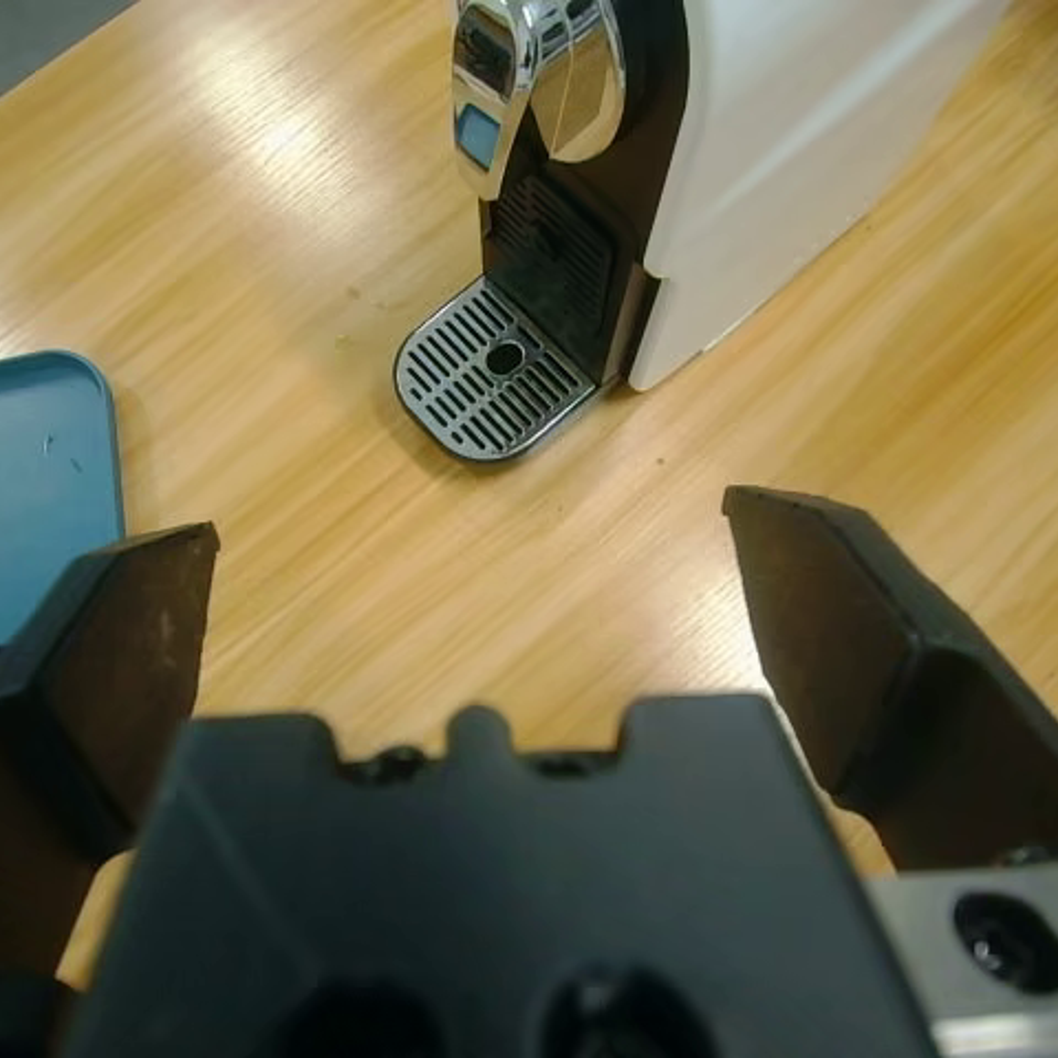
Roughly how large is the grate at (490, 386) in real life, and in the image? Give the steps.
Physical size ≈ 8.3 cm
Edges: (425, 321), (540, 437)
Apparent size = √((540 − 425)² + (437 − 321)²) = 163 px
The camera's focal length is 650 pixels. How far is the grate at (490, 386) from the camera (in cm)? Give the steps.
Depth = focal length × physical size ÷ apparent size = 650 × 8.3 ÷ 163 = 33.1 cm
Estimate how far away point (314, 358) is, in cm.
35.1
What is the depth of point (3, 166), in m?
0.39
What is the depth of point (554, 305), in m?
0.29
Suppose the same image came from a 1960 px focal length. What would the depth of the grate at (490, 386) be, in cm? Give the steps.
Depth = focal length × physical size ÷ apparent size = 1960 × 8.3 ÷ 163 = 99.8 cm
